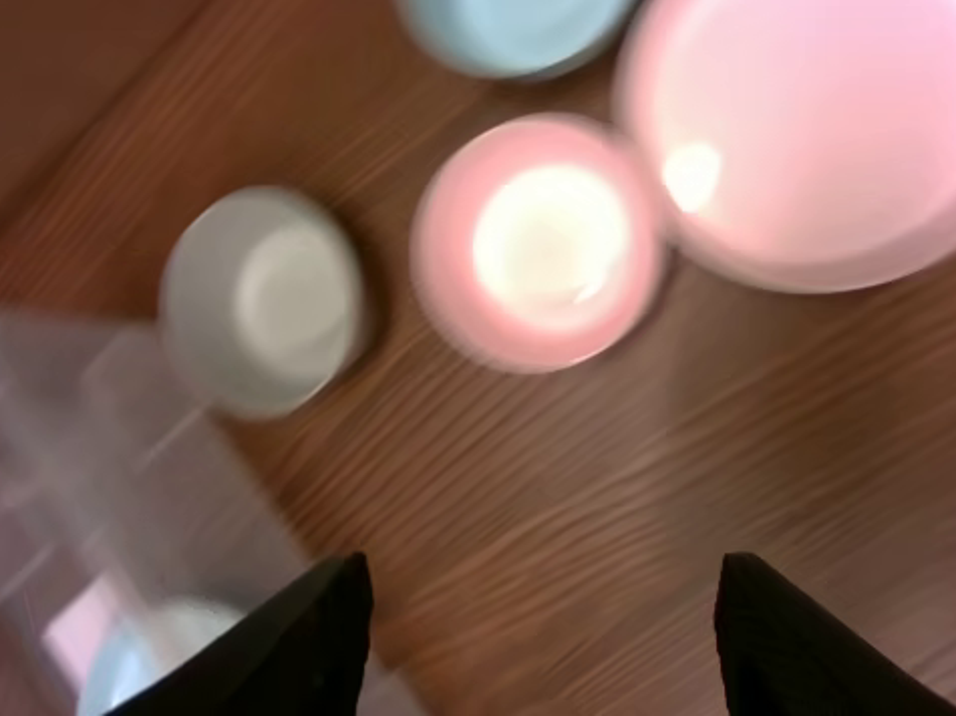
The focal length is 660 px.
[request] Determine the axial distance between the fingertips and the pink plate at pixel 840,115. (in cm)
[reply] 26.4 cm
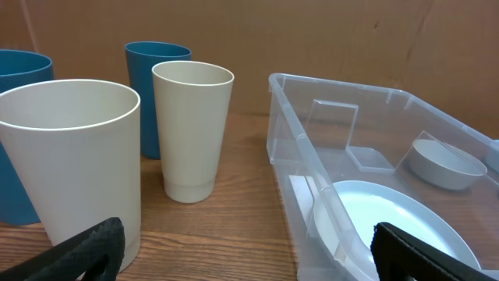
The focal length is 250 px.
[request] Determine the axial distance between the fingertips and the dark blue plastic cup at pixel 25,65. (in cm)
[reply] 20.1 cm
